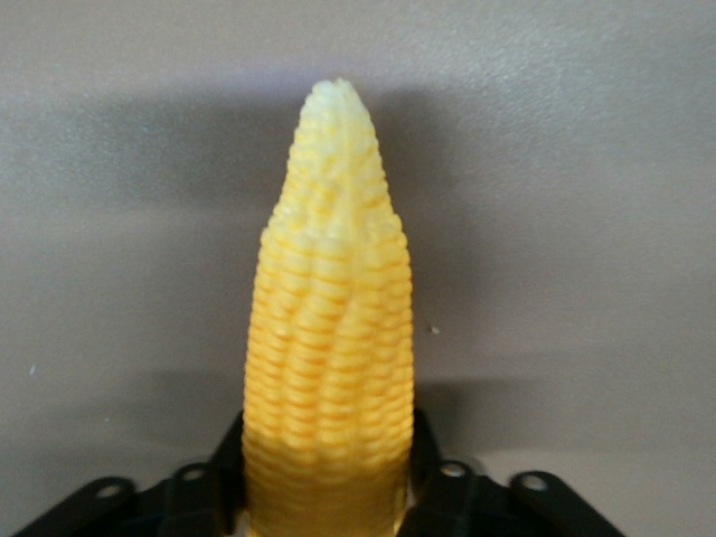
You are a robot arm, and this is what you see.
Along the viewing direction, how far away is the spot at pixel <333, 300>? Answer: 100mm.
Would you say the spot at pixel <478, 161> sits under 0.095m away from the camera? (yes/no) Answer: No.
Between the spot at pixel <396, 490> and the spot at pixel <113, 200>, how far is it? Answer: 122mm.
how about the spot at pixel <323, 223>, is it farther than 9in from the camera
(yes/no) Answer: No.
